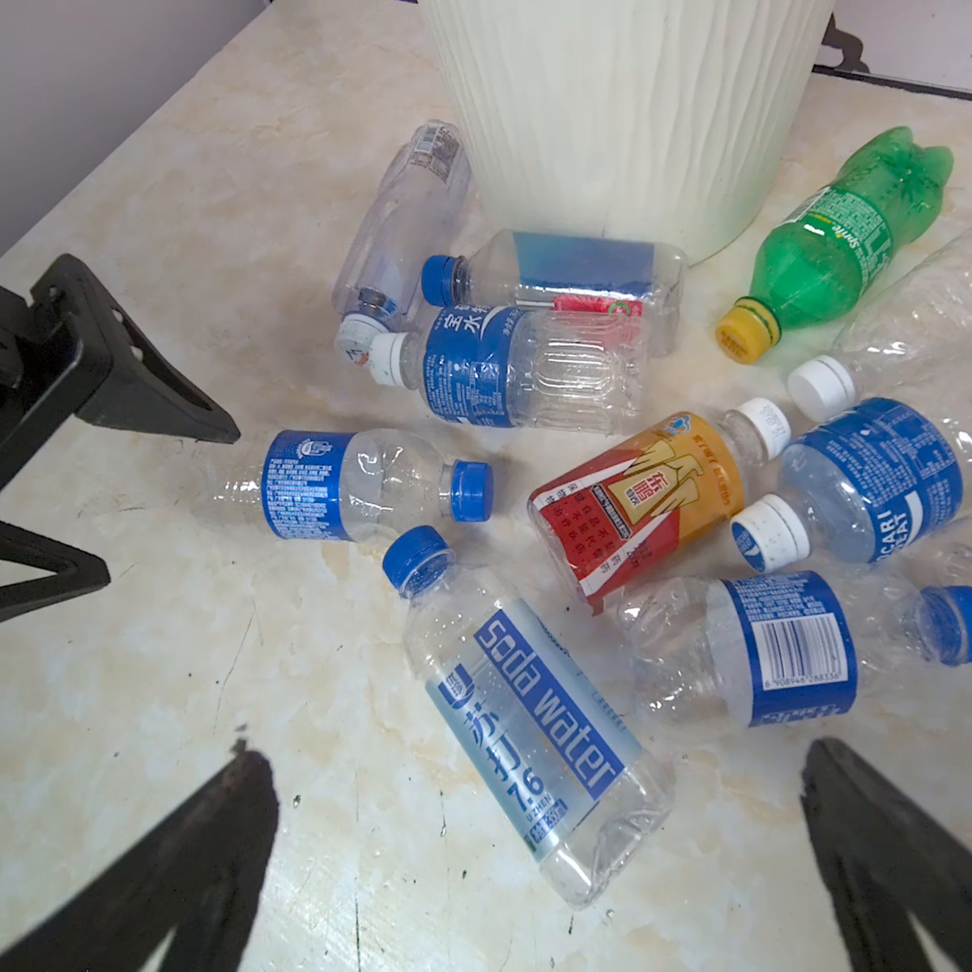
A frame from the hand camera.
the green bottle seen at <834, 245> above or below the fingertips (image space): above
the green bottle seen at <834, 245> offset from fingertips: 16.4 centimeters right / 5.3 centimeters up / 24.9 centimeters forward
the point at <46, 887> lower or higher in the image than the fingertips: lower
